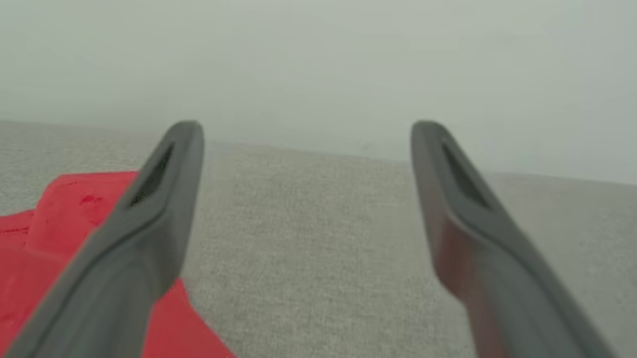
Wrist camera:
In this image, the depth of pixel column 335, row 214 is roughly 384mm.
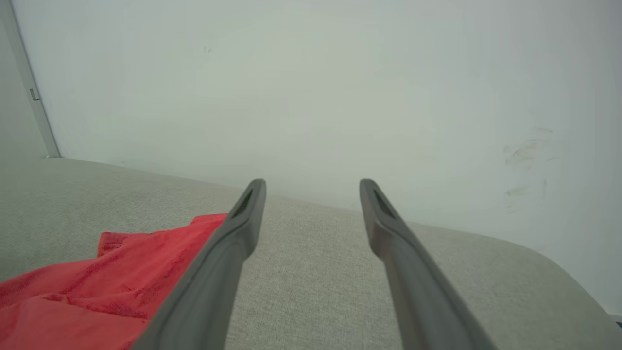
In this image, the depth of pixel column 147, row 203 is roughly 380mm.
